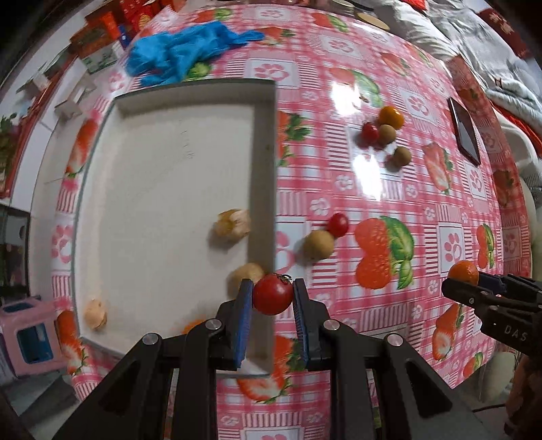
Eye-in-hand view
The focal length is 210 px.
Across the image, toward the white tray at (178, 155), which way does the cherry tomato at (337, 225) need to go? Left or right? Left.
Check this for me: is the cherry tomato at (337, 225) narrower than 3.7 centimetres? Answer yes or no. Yes.
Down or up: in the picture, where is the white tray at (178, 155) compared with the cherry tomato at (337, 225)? Up.
